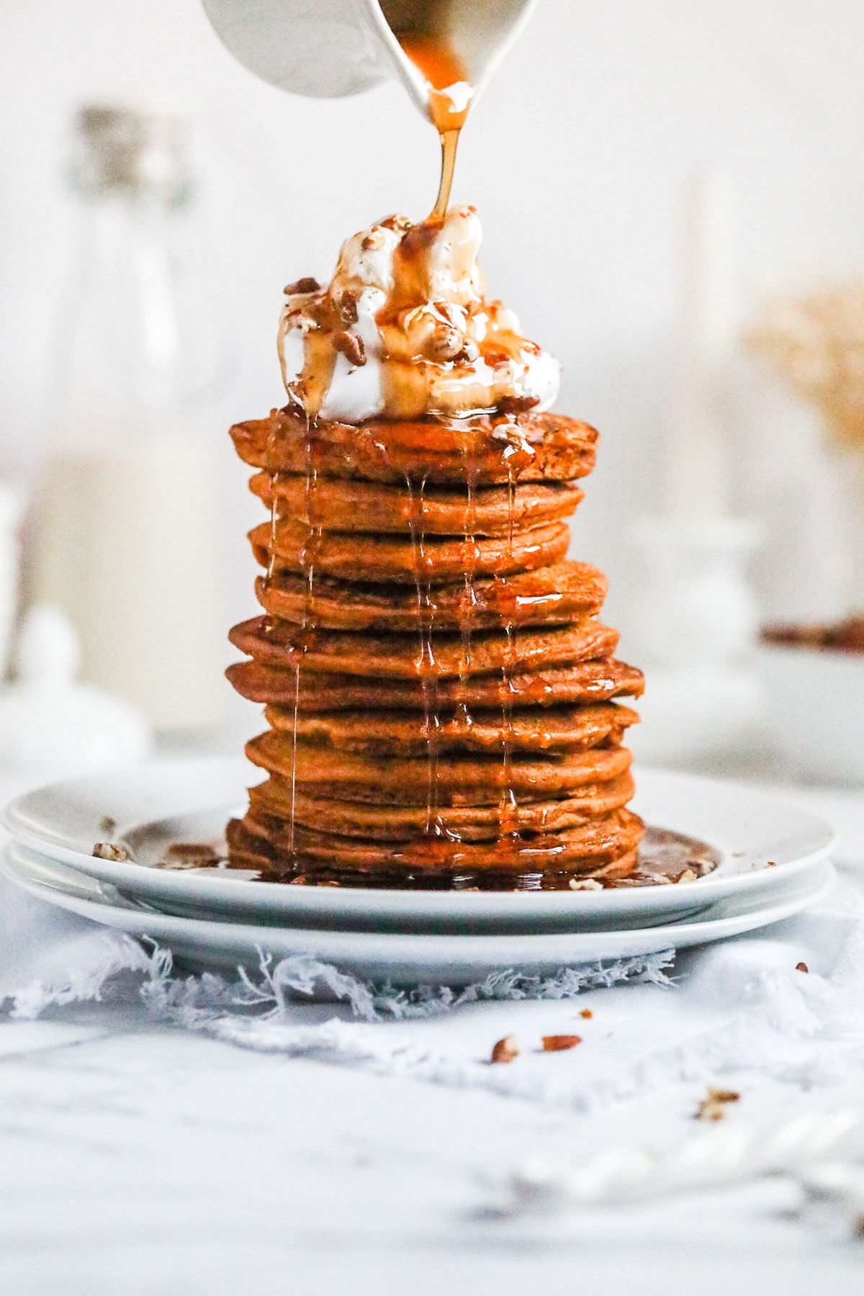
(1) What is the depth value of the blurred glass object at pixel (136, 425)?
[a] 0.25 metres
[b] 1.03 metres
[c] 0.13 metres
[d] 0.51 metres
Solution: [b]
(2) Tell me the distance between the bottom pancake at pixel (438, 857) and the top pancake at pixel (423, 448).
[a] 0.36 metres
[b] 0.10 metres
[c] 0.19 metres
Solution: [b]
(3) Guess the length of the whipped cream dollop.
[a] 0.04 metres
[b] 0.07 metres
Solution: [b]
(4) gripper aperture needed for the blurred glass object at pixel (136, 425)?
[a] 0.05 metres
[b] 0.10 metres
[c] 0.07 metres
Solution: [c]
